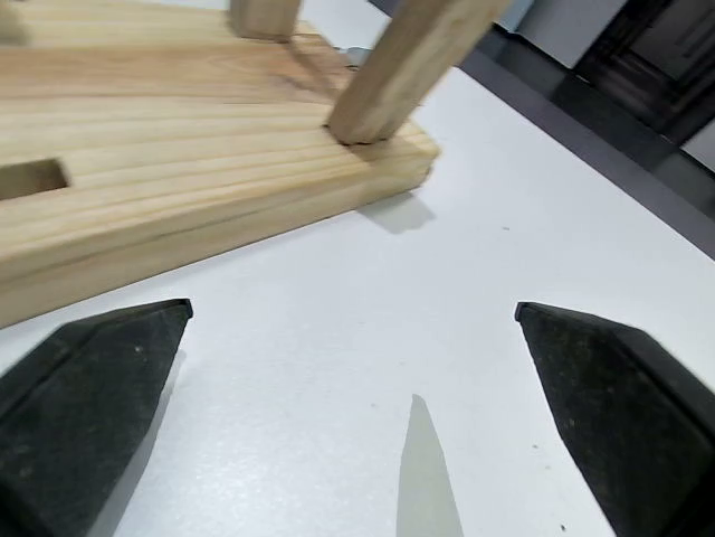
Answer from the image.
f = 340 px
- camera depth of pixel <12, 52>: 5.0 in
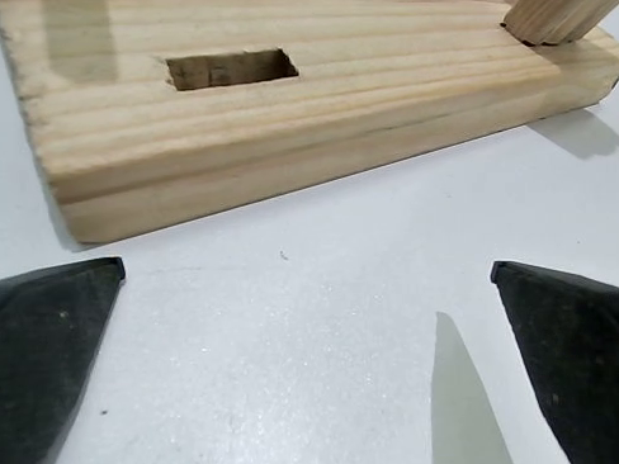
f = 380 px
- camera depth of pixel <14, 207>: 4.0 in
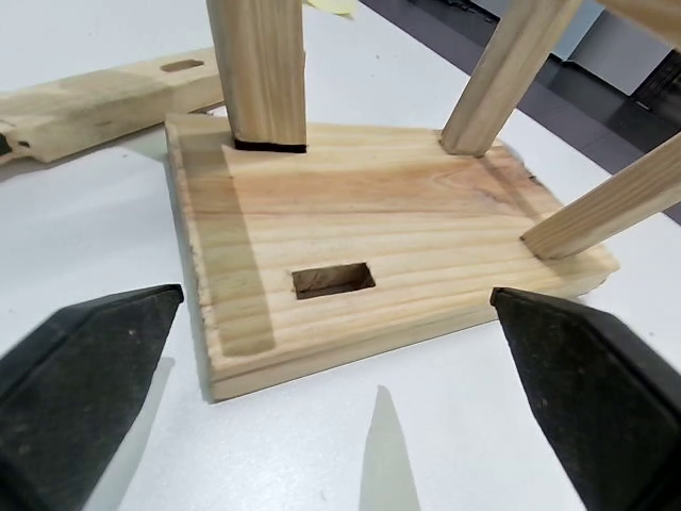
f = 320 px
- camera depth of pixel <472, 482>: 4.9 in
